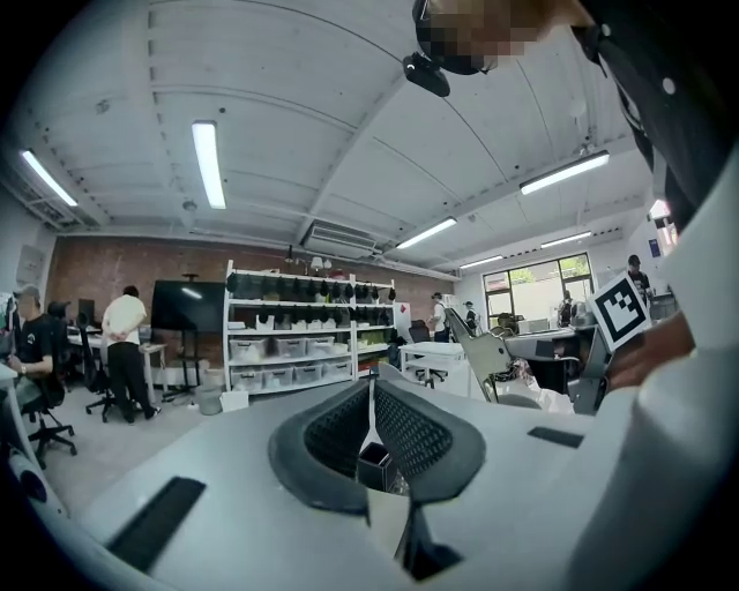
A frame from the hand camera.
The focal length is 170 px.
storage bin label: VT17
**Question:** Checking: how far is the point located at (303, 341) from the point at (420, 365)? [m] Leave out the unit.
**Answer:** 1.70

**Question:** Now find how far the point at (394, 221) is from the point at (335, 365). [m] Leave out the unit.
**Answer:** 2.67

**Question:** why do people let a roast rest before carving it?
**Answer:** resting lets the juices settle back into the meat so it stays moist.

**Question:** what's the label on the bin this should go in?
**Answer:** it should go in the bin labelled VT17.

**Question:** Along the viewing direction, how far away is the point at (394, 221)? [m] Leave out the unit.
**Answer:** 2.93

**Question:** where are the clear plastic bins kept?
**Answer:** they're on the lower shelves of the white shelving unit.

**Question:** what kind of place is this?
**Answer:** an indoor workshop or office space

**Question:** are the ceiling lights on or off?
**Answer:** on

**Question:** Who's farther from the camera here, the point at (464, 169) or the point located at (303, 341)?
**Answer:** point located at (303, 341)

